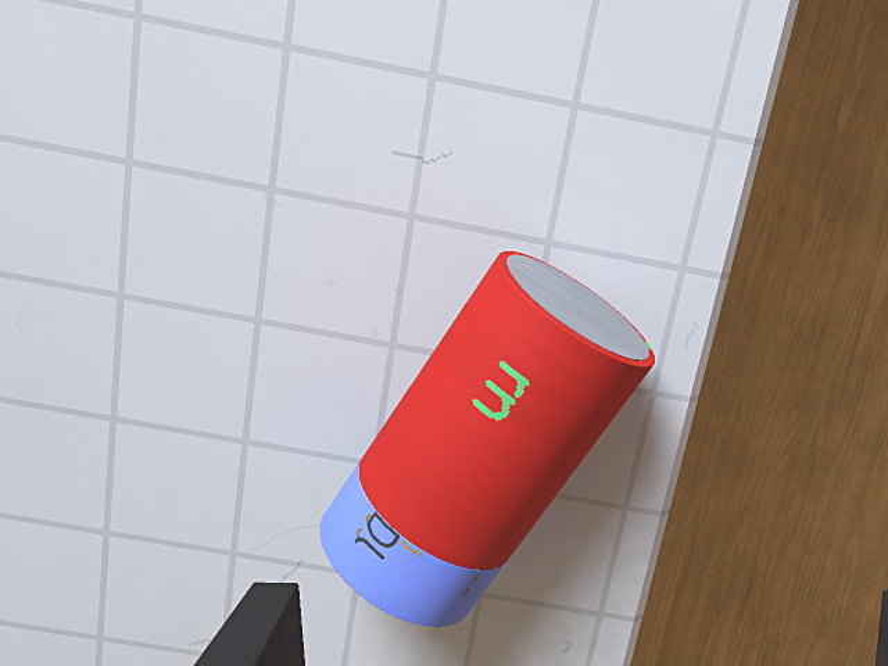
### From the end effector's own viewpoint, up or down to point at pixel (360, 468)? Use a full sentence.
From the wrist cam's viewpoint, getting the tool on pixel (360, 468) means going up.

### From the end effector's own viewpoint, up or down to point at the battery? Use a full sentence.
From the wrist cam's viewpoint, getting the tool on the battery means going up.

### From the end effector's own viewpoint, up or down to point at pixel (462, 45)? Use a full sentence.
From the wrist cam's viewpoint, getting the tool on pixel (462, 45) means going up.

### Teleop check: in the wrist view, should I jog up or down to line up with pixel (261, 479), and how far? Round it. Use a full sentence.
The up/down move of the end effector in its own frame that lines it up with pixel (261, 479) is 0.01 m up.

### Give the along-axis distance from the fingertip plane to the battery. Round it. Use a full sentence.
The forward offset of the battery from the gripper's fingertips along the tool axis is 0.01 m.

